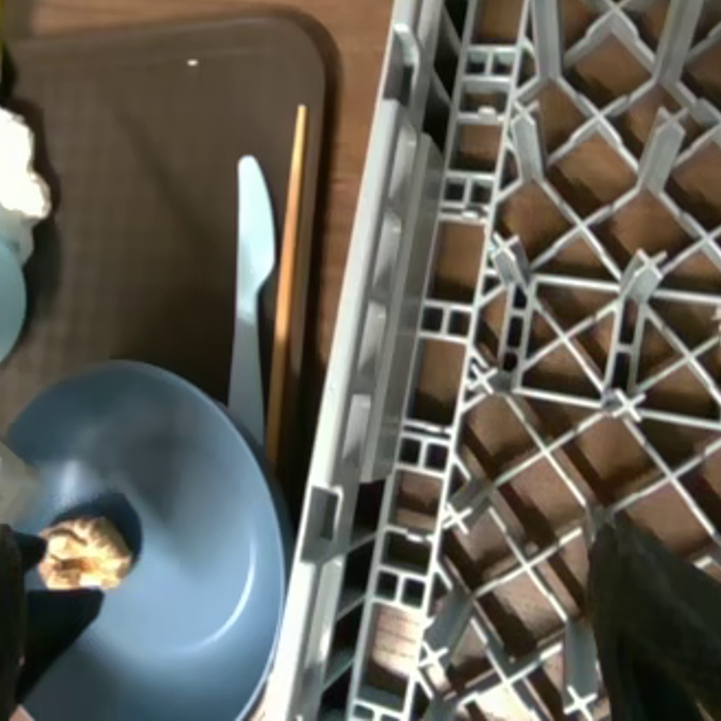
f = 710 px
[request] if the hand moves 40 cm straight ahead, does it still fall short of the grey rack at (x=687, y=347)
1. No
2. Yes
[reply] 1. No
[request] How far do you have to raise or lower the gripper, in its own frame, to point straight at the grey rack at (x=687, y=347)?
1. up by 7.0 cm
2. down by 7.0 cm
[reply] 2. down by 7.0 cm
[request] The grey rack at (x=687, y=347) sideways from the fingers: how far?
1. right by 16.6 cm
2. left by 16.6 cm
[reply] 1. right by 16.6 cm
